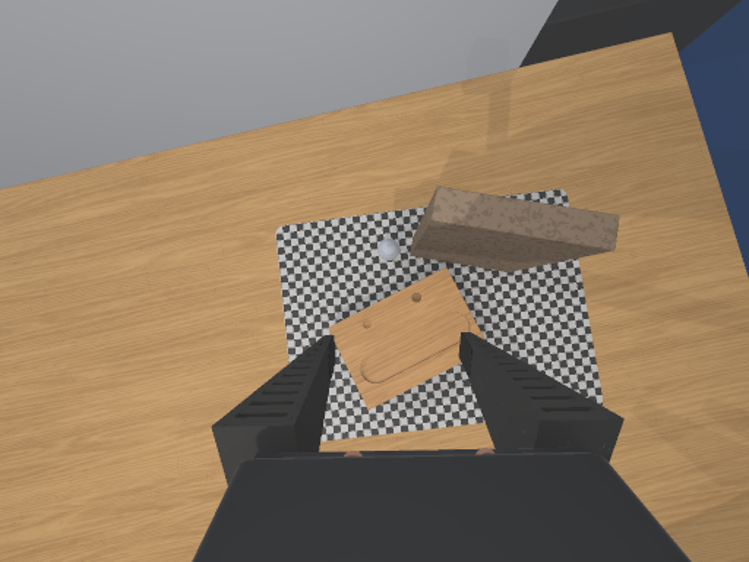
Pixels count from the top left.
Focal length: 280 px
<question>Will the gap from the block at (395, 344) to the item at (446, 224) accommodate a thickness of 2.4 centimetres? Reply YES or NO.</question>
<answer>NO</answer>
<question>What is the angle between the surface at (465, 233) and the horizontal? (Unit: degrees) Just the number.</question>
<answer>90</answer>
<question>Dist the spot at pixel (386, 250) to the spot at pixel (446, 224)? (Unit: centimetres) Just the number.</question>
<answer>13.1</answer>
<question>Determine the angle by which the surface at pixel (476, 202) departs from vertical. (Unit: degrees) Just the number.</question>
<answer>90</answer>
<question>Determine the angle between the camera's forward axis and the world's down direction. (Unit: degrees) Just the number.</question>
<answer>4</answer>
